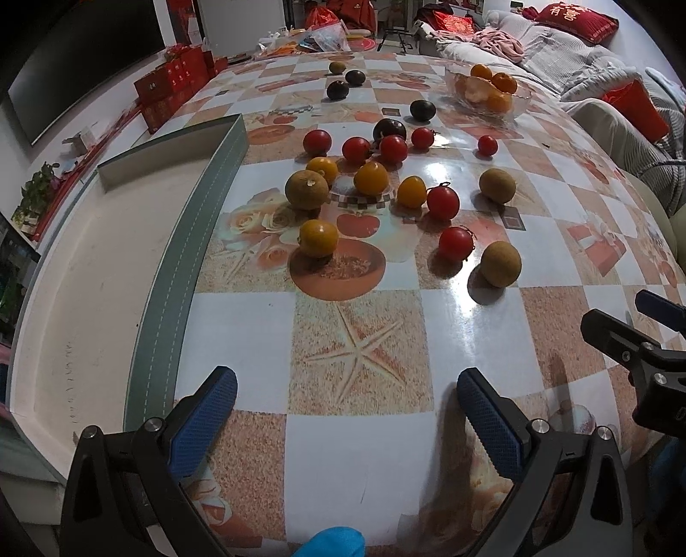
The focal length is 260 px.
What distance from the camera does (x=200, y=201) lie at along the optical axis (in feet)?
0.435

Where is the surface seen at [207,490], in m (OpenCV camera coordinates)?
(-0.063, 0.090, 0.083)

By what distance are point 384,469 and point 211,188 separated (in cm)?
18.2

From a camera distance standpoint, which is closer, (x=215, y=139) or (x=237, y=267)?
(x=237, y=267)

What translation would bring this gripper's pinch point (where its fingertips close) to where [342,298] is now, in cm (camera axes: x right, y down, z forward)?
(-0.2, -3.2, 0.3)

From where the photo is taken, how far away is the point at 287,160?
0.633 ft

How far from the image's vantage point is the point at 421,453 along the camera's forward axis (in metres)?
0.095

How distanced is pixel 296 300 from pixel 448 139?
20.8cm

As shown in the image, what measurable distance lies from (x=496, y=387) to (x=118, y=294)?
233mm

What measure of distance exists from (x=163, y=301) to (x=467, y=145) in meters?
0.268

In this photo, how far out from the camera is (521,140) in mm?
220

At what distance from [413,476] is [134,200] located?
297 mm

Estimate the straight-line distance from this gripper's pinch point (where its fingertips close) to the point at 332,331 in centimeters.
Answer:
1.8

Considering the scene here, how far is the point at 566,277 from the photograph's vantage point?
13.5 centimetres

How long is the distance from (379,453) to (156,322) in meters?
0.114

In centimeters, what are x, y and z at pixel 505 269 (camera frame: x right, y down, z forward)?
(8.3, -1.2, 11.9)

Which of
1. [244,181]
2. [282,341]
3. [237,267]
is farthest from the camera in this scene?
[244,181]

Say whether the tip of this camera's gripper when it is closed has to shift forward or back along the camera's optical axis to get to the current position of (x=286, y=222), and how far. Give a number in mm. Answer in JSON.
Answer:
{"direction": "forward", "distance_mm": 29}

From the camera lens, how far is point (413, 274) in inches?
5.50

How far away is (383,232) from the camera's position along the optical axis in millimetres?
154

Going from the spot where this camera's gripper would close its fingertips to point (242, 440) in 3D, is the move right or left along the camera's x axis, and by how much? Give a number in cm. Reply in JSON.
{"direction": "left", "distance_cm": 4.6}

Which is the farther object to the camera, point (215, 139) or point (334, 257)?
point (215, 139)

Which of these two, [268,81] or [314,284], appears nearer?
[314,284]

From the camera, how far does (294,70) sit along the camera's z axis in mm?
342

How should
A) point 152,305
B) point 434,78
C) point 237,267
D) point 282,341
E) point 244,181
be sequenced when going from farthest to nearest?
point 434,78 > point 244,181 > point 237,267 > point 282,341 > point 152,305

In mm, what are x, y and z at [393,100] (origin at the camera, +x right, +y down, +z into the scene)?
(57, -232, 253)

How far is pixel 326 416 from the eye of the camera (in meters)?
0.104
